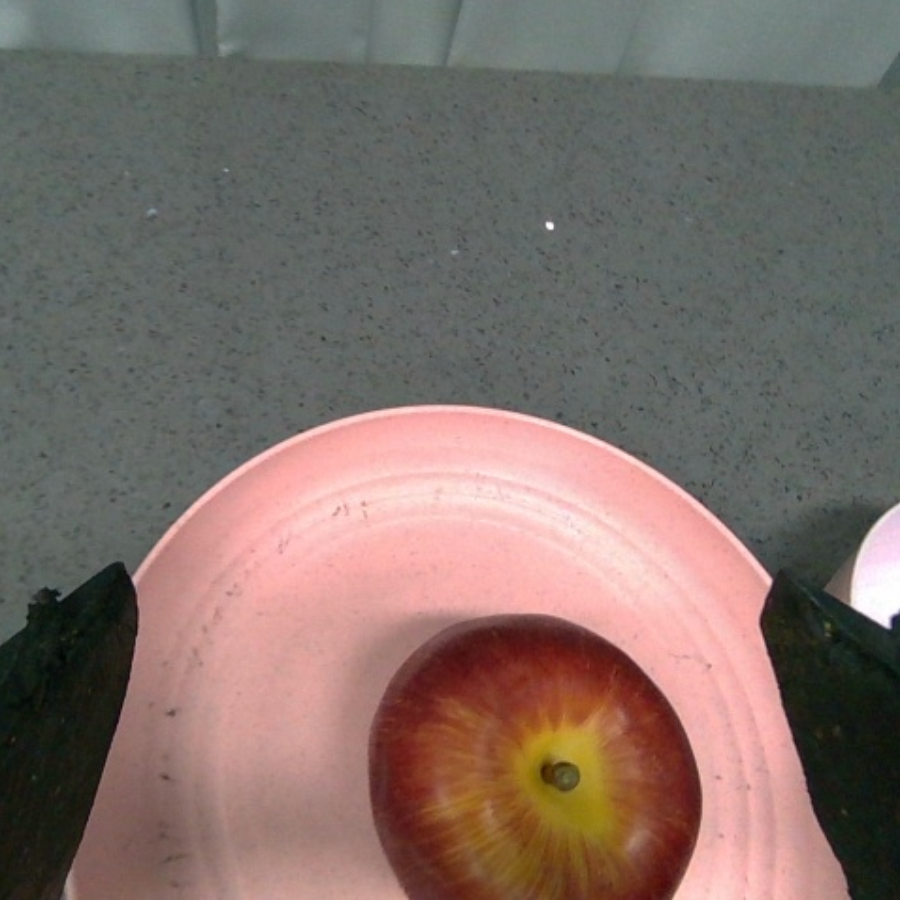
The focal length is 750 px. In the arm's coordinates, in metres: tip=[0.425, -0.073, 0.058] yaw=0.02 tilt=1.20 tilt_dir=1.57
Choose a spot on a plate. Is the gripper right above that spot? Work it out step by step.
Plate: pixel (383, 528)
Spot straight below the gripper: (392, 778)
Error right in the image ≈ 0.001 m
Error up in the image ≈ 0.097 m
Image right, in the arm's axes = (cos(yaw), sin(yaw)) = (cos(0.02), sin(0.02)) = (1.000, 0.020)
Image up, in the arm's axes = (-sin(yaw), cos(yaw)) = (-0.020, 1.000)
Move = error right × image right + error up × image up = 0.001 × (1.000, 0.020) + 0.097 × (-0.020, 1.000) = (-0.001, 0.097) m
Goal = tip + move = (0.425, -0.073) + (-0.001, 0.097) = (0.424, 0.024) m
Distance to move = √((-0.001)² + 0.097²) = 0.097 m
Lined up (within 0.02 m)? 0.097 ≥ 0.02, so no
